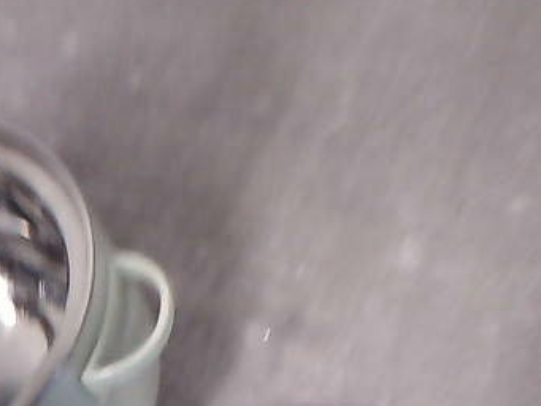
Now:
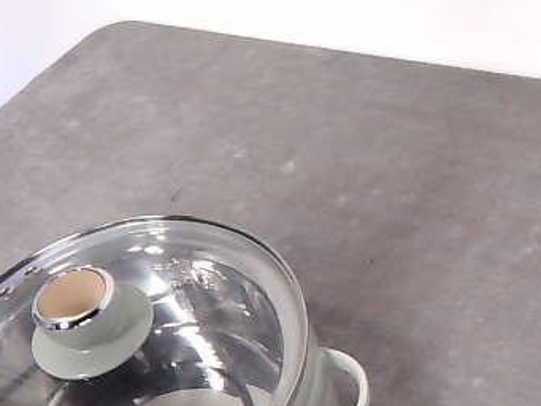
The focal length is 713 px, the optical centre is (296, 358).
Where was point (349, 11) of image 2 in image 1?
out of view
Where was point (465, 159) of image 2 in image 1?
[266, 21]
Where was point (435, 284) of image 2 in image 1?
[247, 167]
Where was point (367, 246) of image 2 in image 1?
[169, 131]
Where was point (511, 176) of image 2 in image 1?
[316, 39]
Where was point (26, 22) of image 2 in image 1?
out of view
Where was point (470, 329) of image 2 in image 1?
[288, 213]
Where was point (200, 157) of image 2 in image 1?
out of view
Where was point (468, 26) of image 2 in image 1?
out of view
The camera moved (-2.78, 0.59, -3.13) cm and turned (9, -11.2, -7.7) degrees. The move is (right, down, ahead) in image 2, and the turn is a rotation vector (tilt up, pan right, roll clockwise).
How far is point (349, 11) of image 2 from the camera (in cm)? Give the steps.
Same point in image 1: out of view, so can't triangulate
Estimated depth ≈ 71.4 cm
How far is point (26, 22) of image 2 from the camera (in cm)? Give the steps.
Same point in image 1: out of view, so can't triangulate
Estimated depth ≈ 89.1 cm
